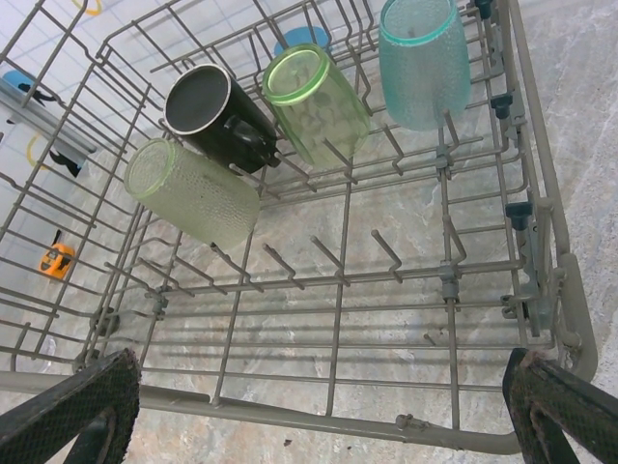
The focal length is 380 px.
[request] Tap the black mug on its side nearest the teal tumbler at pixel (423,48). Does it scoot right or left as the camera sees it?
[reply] Left
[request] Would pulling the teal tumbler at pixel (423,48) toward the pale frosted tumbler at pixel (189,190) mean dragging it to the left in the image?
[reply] Yes
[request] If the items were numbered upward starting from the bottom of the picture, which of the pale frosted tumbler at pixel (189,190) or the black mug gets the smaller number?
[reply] The pale frosted tumbler
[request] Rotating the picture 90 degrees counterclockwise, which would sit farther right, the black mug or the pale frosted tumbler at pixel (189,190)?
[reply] The pale frosted tumbler
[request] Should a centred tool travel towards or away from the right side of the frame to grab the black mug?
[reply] Away from
